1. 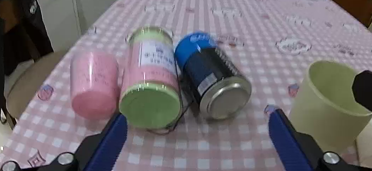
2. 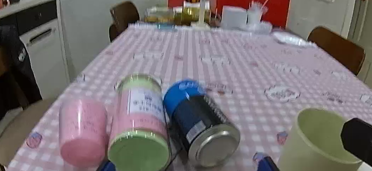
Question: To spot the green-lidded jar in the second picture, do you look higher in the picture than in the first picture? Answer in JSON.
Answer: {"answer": "no"}

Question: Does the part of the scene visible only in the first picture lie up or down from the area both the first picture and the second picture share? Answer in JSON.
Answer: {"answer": "down"}

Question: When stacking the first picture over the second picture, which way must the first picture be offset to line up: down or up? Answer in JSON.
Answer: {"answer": "down"}

